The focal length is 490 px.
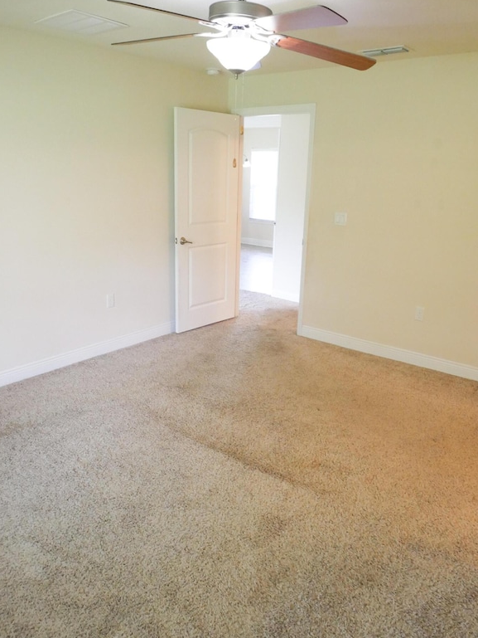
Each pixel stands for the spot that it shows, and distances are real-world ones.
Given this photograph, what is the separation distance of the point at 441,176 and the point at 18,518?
12.3 ft

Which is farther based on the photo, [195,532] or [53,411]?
[53,411]

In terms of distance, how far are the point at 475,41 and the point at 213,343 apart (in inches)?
122

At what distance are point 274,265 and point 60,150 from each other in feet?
10.9

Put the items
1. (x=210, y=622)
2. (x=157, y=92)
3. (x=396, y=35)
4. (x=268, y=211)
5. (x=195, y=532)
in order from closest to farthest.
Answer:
(x=210, y=622), (x=195, y=532), (x=396, y=35), (x=157, y=92), (x=268, y=211)

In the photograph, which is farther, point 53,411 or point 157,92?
point 157,92

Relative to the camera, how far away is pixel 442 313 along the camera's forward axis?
412cm

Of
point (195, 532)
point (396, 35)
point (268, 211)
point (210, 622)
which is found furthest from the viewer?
point (268, 211)

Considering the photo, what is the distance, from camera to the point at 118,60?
3910mm

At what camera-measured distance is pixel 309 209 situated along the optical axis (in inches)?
184

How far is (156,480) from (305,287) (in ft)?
9.11

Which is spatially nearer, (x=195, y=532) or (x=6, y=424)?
(x=195, y=532)

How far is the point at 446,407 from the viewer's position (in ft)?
11.7

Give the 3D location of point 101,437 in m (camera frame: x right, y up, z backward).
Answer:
(-0.85, -0.73, -3.02)

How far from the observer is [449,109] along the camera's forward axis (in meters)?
3.77

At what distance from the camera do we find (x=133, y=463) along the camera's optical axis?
2.77 metres

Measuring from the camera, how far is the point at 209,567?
207cm

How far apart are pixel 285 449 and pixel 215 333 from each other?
7.06 ft

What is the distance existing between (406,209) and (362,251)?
527 mm

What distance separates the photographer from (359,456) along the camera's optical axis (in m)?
2.92

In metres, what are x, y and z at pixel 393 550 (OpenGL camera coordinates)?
(0.69, -1.03, -2.20)

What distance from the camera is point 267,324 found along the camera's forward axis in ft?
17.4

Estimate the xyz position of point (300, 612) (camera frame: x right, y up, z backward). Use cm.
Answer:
(23, -112, -187)
